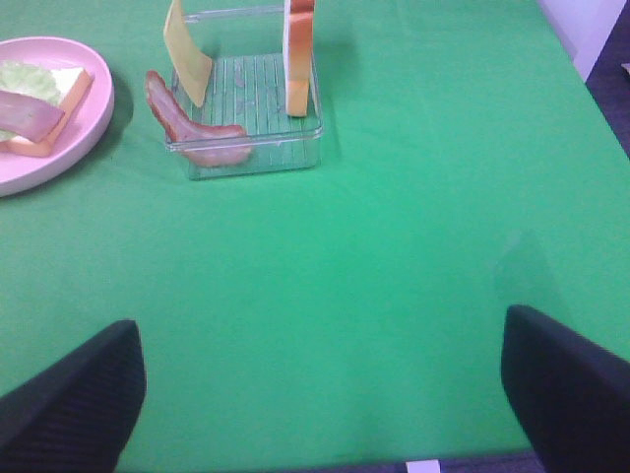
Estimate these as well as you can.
Input: fingers -> the bread slice at (298, 102): lateral, vertical, depth?
Output: left: 0.007 metres, up: 0.008 metres, forward: 0.373 metres
Input: Fingertips: closer than 0.21 metres to the bacon strip at (30, 117)? Reply YES or NO.
Output: NO
